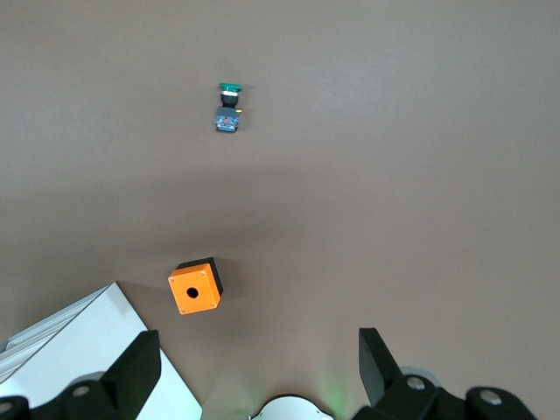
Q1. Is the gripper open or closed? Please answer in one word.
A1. Open

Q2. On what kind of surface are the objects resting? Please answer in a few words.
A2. A plain greyish-brown surface

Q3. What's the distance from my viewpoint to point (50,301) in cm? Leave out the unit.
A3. 70.7

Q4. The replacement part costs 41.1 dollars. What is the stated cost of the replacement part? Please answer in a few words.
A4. 41.1 dollars

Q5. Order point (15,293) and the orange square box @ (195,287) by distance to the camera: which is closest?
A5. orange square box @ (195,287)

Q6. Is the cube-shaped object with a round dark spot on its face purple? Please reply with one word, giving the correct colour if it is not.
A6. Orange

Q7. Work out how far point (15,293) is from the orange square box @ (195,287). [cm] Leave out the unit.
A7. 41.6

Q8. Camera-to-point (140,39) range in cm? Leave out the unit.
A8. 57.0

